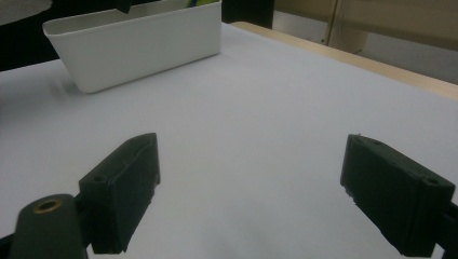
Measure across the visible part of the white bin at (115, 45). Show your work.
Physical span: about 26.4 cm
Edge pixels: (60, 58), (221, 29)
Span in pixels = sqrt((221 - 60)^2 + (58 - 29)^2) = 164 px
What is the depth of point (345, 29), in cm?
178.9
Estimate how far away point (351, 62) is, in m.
0.47
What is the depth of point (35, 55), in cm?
59.1
